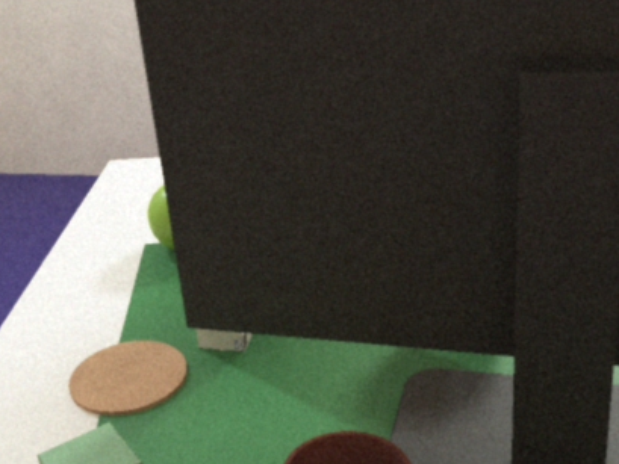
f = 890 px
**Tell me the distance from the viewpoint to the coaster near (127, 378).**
72.1 centimetres.

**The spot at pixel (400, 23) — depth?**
49.3 centimetres.

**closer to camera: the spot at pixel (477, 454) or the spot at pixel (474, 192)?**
The spot at pixel (474, 192).

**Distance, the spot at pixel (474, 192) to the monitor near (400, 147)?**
5.1 centimetres.

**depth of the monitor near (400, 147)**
52.7 centimetres.

